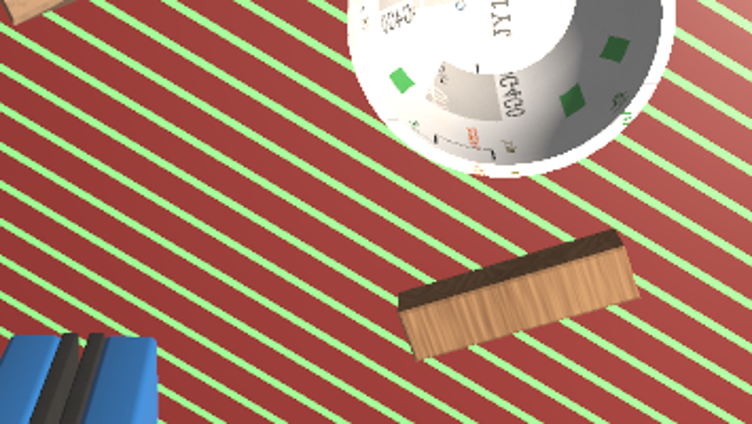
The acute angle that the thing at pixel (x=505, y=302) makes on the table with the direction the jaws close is 21 degrees.
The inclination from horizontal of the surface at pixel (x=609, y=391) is 0 degrees.
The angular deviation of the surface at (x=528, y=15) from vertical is 90 degrees.
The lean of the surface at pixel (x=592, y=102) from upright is 7 degrees.
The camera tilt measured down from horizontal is 73 degrees.
